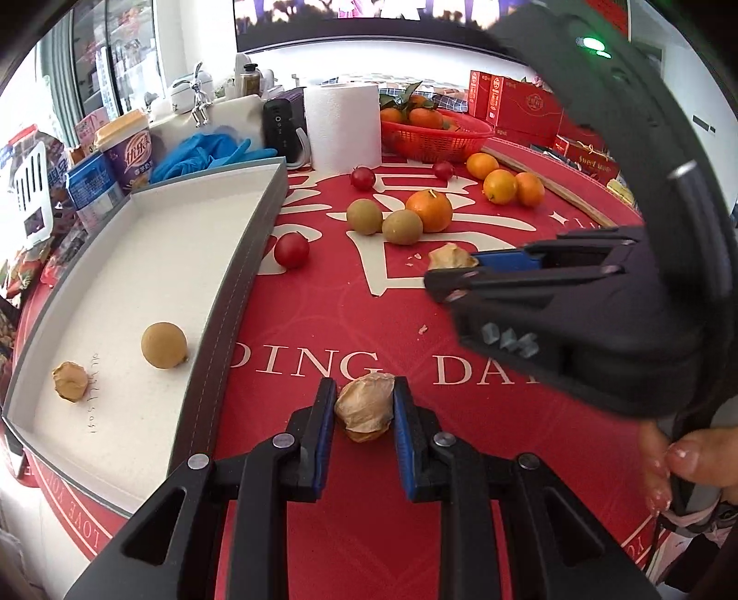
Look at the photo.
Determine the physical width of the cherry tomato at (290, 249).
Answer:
~2.3 cm
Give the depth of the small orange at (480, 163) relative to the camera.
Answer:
~25.9 cm
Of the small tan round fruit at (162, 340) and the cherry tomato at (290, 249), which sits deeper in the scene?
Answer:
the cherry tomato
